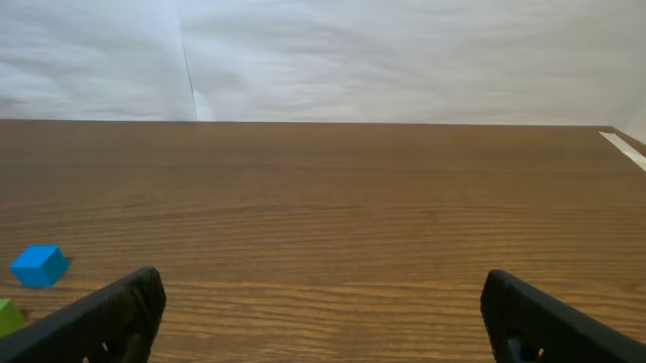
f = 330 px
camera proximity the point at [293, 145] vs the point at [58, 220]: point at [58, 220]
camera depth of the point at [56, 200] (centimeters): 42
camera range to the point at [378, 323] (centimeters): 28
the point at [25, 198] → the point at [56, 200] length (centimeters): 4
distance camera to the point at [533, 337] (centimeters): 7
